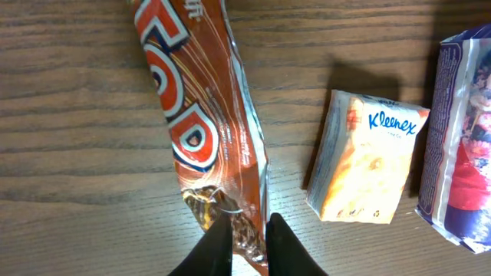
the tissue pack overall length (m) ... 0.073
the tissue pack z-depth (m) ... 0.128
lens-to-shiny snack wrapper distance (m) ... 0.113
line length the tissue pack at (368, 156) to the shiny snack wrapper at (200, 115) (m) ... 0.087
